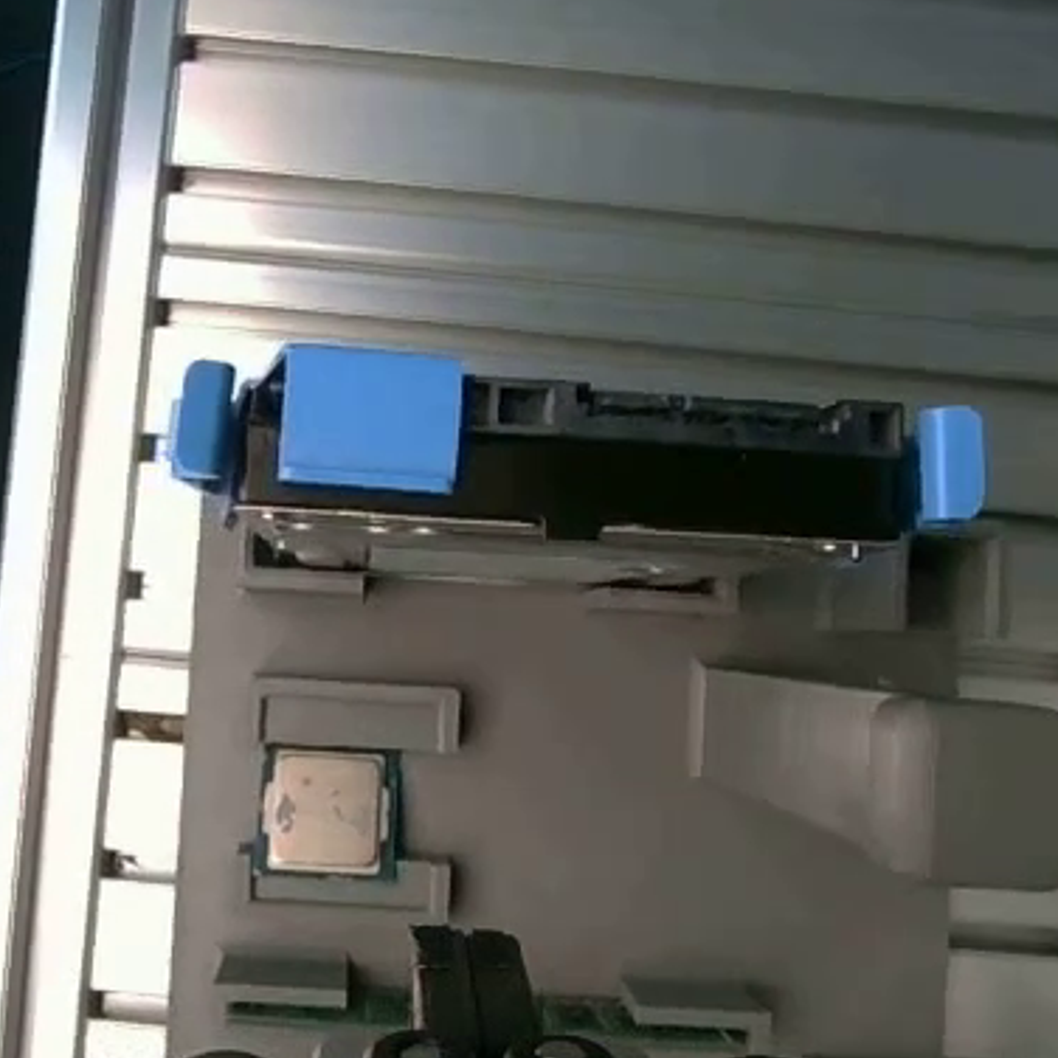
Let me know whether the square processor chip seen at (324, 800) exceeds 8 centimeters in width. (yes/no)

No.

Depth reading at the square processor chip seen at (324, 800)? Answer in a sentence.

The distance between the lens and the square processor chip seen at (324, 800) is 30.2 centimeters.

